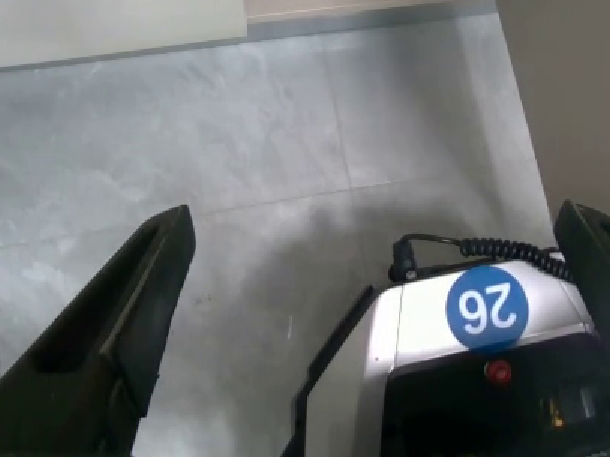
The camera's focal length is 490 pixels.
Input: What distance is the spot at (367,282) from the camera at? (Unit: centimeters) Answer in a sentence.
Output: From where the picture was taken, the spot at (367,282) is about 77.9 centimeters away.
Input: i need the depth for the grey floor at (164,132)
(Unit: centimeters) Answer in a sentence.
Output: The grey floor at (164,132) sits 78.4 centimeters from the camera.
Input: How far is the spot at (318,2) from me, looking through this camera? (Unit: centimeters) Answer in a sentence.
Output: The range from the camera to the spot at (318,2) is 68.9 centimeters.
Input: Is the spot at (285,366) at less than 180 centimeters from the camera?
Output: Yep.
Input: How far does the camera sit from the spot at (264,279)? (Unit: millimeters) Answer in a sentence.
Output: The z-distance from the camera to the spot at (264,279) is 773 millimeters.
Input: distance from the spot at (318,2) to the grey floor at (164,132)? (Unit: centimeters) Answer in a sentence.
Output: From the spot at (318,2) to the grey floor at (164,132) it is 30.4 centimeters.
